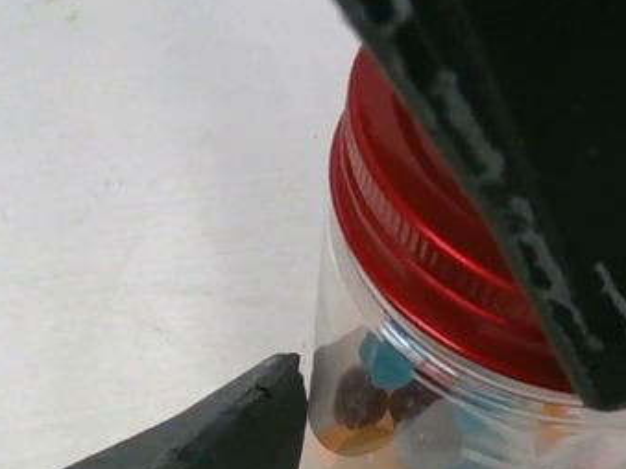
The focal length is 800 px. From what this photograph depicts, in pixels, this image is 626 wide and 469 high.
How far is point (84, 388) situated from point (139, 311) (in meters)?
0.025

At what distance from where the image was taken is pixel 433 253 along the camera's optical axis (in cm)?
8.3

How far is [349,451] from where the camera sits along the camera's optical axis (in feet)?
0.411

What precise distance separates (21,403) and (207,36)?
145mm

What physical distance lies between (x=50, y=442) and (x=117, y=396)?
0.057ft

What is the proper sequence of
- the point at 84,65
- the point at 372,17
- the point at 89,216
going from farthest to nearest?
the point at 84,65 → the point at 89,216 → the point at 372,17

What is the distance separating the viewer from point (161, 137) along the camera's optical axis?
263mm

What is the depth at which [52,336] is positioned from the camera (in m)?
0.217

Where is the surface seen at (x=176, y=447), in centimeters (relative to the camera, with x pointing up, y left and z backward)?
(-2.6, 1.6, -10.3)

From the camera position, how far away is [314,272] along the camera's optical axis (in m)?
0.233

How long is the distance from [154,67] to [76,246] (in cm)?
7.6

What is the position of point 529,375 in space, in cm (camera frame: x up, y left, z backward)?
(-1.5, -2.3, -8.3)

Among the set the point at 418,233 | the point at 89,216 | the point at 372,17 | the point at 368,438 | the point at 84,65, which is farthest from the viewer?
the point at 84,65

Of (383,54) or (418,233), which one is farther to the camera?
(418,233)

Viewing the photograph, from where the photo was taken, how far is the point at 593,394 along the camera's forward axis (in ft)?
0.233

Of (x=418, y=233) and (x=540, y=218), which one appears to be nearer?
(x=540, y=218)

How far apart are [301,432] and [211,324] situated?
0.250 feet

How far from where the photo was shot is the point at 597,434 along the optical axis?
0.311 ft

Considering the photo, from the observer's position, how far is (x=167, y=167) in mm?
255

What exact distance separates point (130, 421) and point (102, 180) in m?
0.079

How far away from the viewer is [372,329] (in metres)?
0.097

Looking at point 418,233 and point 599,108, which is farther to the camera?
point 418,233

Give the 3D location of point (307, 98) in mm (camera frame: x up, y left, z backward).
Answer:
(45, 0, -279)
